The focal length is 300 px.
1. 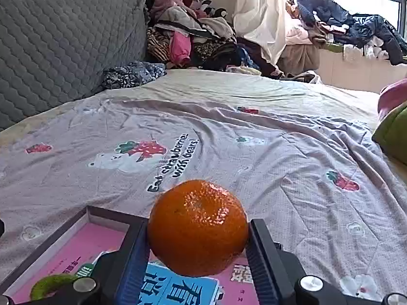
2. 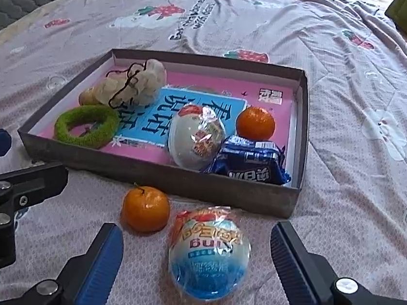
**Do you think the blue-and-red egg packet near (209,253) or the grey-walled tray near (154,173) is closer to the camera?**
The blue-and-red egg packet.

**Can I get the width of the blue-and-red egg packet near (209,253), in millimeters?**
About 53 millimetres.

